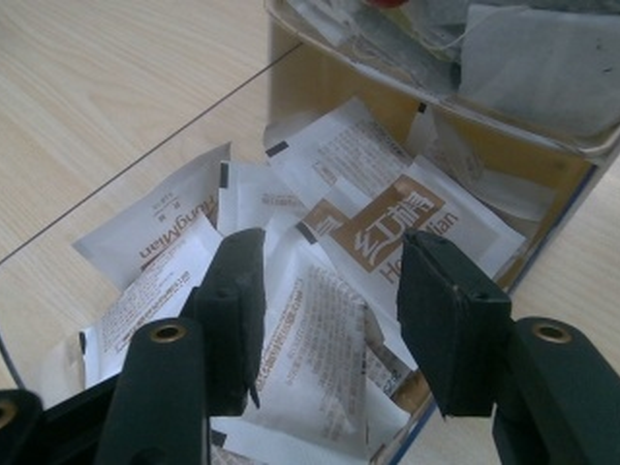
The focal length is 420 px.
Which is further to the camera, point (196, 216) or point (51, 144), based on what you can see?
point (51, 144)

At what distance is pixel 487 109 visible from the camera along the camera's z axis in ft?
0.372

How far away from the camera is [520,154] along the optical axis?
0.153 meters

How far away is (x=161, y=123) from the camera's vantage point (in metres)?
0.277

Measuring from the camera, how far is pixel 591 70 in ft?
0.310

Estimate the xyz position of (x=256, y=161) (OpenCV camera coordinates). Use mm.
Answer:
(-21, -28, 168)

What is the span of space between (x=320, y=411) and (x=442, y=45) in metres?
0.101

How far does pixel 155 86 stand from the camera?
306mm

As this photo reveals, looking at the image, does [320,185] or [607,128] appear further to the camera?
[320,185]

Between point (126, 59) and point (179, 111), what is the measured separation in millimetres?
88

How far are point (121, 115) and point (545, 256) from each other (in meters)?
0.273

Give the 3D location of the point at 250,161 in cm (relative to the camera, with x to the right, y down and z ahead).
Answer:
(-2.4, -2.8, 16.7)

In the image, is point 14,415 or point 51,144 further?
point 51,144

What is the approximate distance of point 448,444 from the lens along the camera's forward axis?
15.8 cm

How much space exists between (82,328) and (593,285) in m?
0.242

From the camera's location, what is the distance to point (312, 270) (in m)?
0.129

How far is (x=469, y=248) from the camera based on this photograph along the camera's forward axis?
148mm

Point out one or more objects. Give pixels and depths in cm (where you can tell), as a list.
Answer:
- pulled-out clear drawer [59, 248]
- sachets [310, 291]: 12.6 cm
